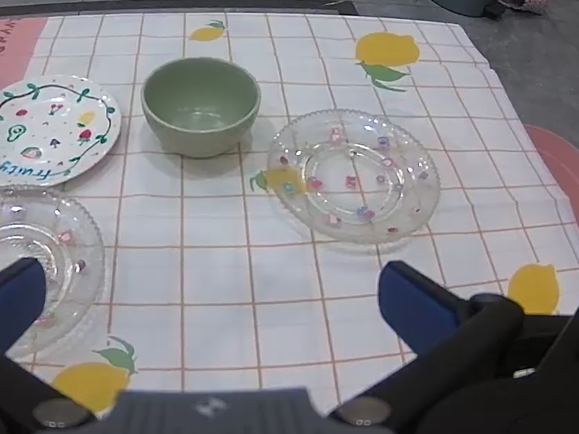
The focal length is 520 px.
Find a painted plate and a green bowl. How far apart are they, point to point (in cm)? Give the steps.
Painted plate: pixel (46, 129), depth ≈ 46.1 cm
Green bowl: pixel (199, 102), depth ≈ 46.8 cm
Gap across the image ≈ 14.4 cm
Depth gap = 46.8 - 46.1 = 0.7 cm
Distance = √(gap across the image² + depth gap²) = √(14.4² + 0.7²) = 14.4 cm
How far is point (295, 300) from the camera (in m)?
0.352
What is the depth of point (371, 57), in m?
0.564
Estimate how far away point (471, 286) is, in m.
0.357
